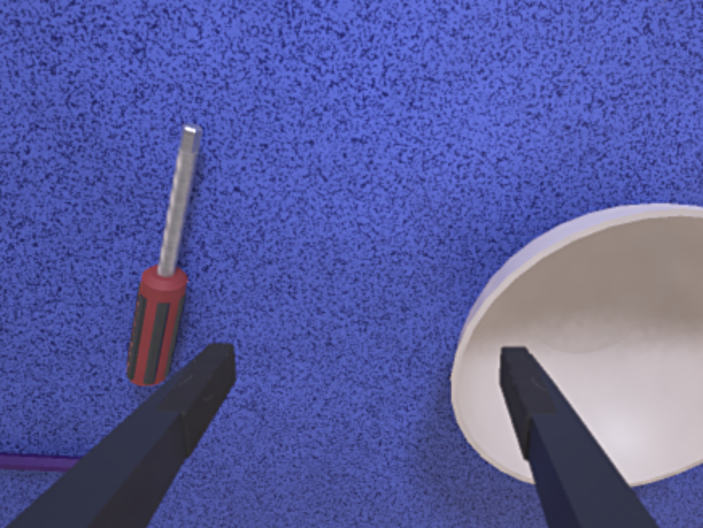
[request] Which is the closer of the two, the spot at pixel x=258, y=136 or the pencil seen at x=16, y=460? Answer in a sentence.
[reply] It's the spot at pixel x=258, y=136.
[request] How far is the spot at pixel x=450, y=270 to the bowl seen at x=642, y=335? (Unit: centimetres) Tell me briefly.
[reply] approx 11.4 centimeters
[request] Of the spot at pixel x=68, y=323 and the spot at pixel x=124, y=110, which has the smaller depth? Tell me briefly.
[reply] Looks like the spot at pixel x=124, y=110.
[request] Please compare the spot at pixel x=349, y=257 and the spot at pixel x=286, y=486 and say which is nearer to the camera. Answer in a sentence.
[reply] The spot at pixel x=349, y=257 is in front.
